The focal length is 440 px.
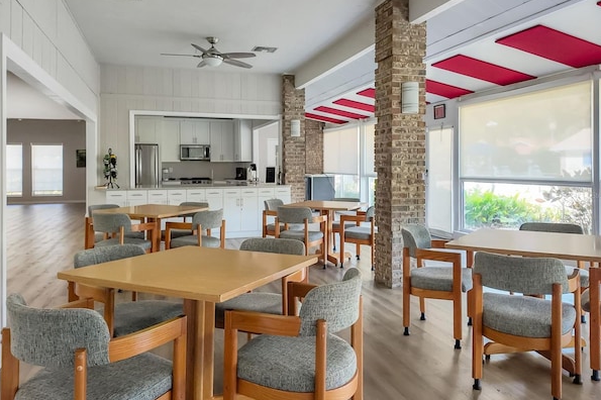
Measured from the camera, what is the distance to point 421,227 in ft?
12.9

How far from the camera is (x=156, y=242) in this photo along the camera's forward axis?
492cm

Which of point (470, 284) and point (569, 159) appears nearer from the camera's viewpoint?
point (470, 284)

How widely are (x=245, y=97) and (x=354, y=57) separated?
3292 mm

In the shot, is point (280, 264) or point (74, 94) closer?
point (280, 264)

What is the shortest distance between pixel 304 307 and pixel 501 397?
165 cm

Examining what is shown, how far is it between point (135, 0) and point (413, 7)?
334 cm

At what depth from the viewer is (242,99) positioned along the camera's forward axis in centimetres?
929

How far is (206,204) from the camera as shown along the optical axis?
6.14m

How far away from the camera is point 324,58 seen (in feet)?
25.1

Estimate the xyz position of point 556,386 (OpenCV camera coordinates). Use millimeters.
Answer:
(1458, 1062, 2514)

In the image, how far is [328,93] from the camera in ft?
33.3

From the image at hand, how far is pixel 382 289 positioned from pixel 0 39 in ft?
13.8

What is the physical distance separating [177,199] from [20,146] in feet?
39.8

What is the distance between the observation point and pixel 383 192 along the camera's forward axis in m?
5.24

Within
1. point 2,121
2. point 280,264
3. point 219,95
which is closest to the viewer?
point 280,264

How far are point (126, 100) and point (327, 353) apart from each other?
801 centimetres

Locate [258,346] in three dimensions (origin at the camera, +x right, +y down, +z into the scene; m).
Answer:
(-0.20, 0.68, 2.04)

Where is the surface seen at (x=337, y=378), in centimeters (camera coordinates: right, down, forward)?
(16, 75, 185)

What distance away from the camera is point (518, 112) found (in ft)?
23.7

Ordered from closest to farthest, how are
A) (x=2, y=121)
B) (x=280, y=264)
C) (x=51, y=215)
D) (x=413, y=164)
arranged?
(x=280, y=264) → (x=2, y=121) → (x=413, y=164) → (x=51, y=215)

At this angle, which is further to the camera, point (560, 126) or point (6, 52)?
point (560, 126)

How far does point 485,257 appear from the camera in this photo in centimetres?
266
